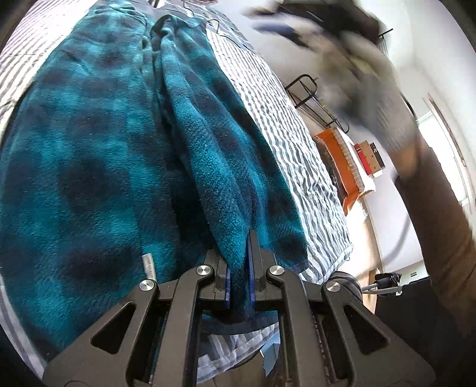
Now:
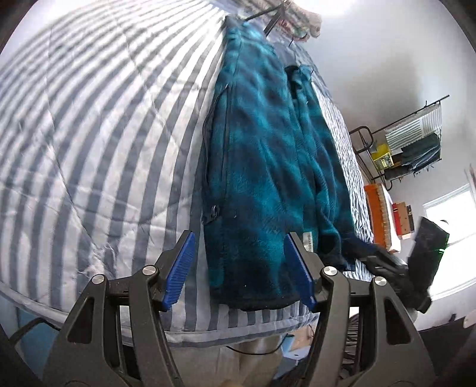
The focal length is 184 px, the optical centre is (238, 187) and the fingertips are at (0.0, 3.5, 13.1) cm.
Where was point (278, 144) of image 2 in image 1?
[88, 120]
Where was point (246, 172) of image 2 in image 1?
[6, 194]
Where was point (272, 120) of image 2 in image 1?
[92, 89]
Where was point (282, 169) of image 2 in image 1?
[82, 158]
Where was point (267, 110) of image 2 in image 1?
[88, 80]
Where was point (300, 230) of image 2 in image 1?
[129, 255]
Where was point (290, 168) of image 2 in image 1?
[99, 151]
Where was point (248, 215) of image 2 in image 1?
[6, 262]
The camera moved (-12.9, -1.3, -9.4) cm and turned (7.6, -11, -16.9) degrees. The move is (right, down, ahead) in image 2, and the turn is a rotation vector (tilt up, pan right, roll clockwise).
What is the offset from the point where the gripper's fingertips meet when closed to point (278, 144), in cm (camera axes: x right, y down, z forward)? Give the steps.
In image 1: (88, 120)
Lens distortion: too large to triangulate
Depth by eye ~ 22.4 cm
Right of the camera ~ 5.1 cm
Down from the camera ~ -5.5 cm
From the fingertips = (right, down, depth) - fingertips = (5.1, -5.5, 22.4) - (0.0, 3.5, 13.1) = (5.1, -9.0, 9.3) cm
Would the fingertips close on that exact spot? no
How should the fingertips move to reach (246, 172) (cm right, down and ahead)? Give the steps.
In image 1: (6, 194)
Lens distortion: too large to triangulate
Depth by eye ~ 16.1 cm
Right of the camera = (x - centre x) * depth / focal length = (246 - 238) * 16.1 / 184 = 0.7 cm
Down from the camera = (y - centre y) * depth / focal length = (172 - 187) * 16.1 / 184 = -1.3 cm
From the fingertips = (right, down, depth) - fingertips = (0.7, -1.3, 16.1) - (0.0, 3.5, 13.1) = (0.7, -4.8, 3.0) cm
Would the fingertips close on that exact spot? no
